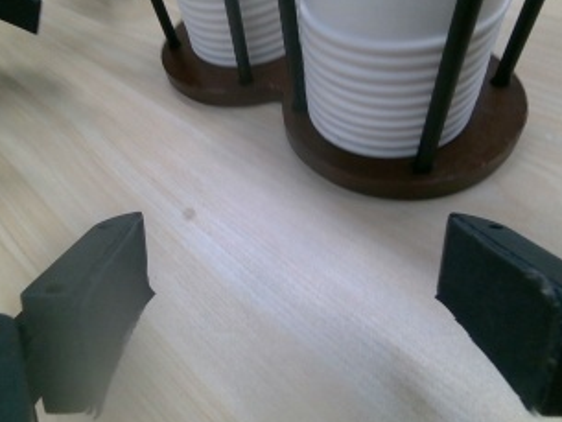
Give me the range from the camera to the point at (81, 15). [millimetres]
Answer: 310 mm
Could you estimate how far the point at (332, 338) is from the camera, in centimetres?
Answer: 14.0 cm
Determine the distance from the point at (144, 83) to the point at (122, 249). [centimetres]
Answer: 19.1 cm
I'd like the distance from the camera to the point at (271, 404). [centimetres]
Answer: 13.0 cm
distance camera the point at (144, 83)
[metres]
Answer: 0.242 m
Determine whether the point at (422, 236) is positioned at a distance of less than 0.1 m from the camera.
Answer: nope
